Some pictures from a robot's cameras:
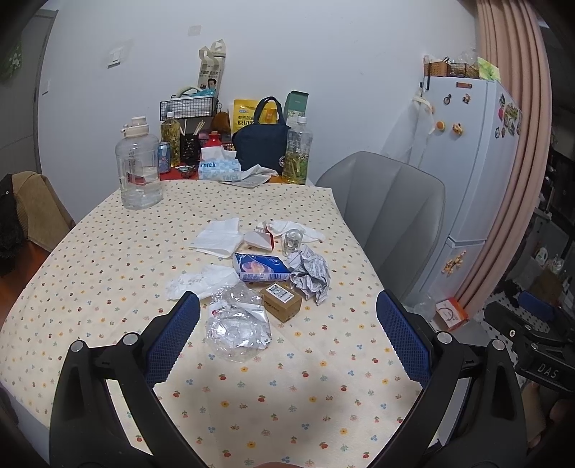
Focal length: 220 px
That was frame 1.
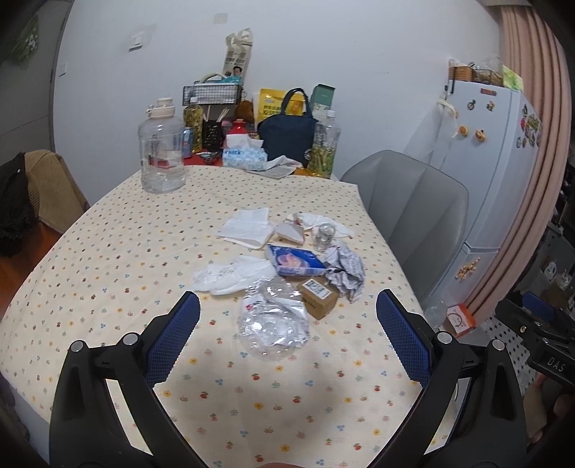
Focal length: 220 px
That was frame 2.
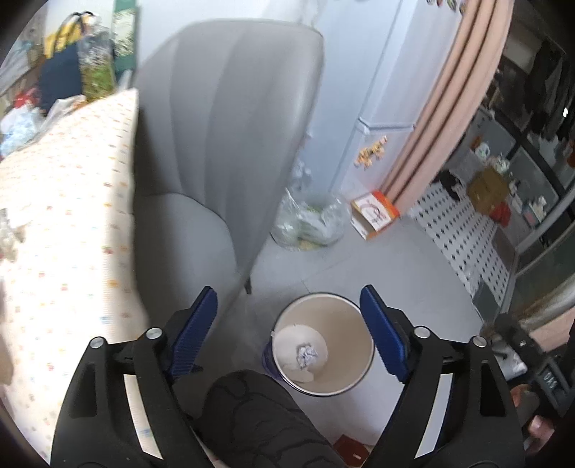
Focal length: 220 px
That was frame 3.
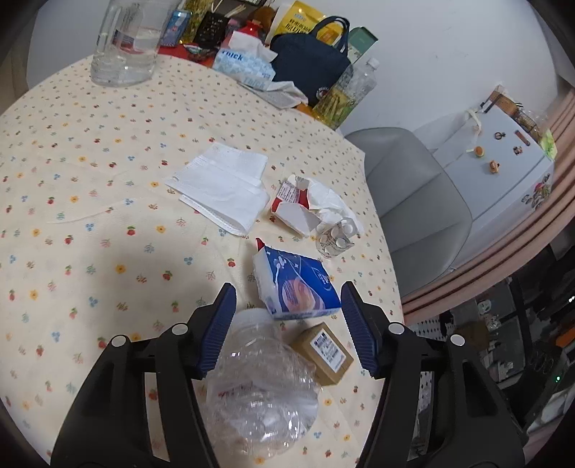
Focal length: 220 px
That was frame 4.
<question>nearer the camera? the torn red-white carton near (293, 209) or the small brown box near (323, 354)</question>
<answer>The small brown box</answer>
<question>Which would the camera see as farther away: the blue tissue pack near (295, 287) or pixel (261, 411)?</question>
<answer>The blue tissue pack near (295, 287)</answer>
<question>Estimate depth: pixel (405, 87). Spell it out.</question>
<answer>Seventy-seven centimetres</answer>
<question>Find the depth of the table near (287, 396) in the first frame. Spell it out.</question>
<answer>Eighteen centimetres</answer>
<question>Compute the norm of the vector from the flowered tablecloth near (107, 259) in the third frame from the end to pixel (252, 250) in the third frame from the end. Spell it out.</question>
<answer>Twenty-five centimetres</answer>
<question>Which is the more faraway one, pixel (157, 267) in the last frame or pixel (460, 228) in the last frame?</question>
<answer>Pixel (460, 228) in the last frame</answer>
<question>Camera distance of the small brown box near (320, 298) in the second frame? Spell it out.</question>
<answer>Twenty-five centimetres</answer>
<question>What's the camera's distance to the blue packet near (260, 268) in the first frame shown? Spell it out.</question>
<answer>Thirty centimetres</answer>
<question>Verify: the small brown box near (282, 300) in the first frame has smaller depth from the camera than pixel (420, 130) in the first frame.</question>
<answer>Yep</answer>
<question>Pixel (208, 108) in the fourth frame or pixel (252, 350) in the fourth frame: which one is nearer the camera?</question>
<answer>Pixel (252, 350) in the fourth frame</answer>
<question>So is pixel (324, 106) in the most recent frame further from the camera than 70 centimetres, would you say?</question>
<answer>Nope</answer>
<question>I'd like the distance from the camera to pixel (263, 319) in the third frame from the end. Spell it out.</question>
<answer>Twenty-two centimetres</answer>
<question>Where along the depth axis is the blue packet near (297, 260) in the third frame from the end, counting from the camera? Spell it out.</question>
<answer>Twenty-nine centimetres</answer>
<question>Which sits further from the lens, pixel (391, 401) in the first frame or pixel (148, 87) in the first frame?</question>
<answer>Pixel (148, 87) in the first frame</answer>
